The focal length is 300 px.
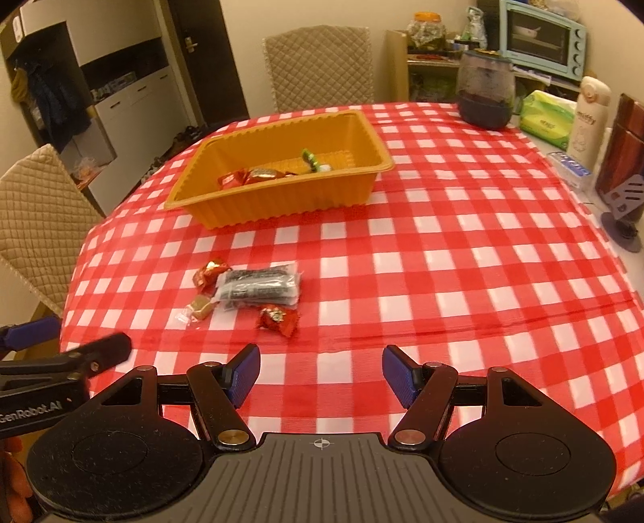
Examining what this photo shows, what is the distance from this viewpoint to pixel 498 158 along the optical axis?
0.417m

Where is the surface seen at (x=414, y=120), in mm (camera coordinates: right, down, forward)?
(186, -316, 525)

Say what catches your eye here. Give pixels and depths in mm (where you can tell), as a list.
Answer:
- white bottle (589, 117)
- gold candy (199, 307): 286 mm
- dark jar (485, 91): 434 mm
- dark box (626, 145)
- orange tray (281, 203): 351 mm
- black-and-clear pack (259, 288)

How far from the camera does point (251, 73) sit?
3.995 ft

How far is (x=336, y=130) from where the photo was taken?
0.452m

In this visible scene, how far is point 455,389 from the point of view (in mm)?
80

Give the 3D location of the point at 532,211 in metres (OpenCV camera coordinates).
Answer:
(0.283, -0.090, 0.325)

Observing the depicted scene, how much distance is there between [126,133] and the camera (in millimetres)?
1864

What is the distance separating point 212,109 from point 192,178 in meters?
3.191

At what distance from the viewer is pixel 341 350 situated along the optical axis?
248 millimetres

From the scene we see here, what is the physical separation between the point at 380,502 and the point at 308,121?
49.9 cm

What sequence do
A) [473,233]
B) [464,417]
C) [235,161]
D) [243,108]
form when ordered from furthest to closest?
[243,108], [235,161], [473,233], [464,417]

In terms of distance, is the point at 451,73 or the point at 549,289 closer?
the point at 549,289

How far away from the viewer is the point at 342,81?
1050 millimetres

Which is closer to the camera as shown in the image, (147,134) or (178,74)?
(147,134)

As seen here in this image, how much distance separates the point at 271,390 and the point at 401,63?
1158 mm

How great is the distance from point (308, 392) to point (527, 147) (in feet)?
1.870

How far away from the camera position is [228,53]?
7.585 feet
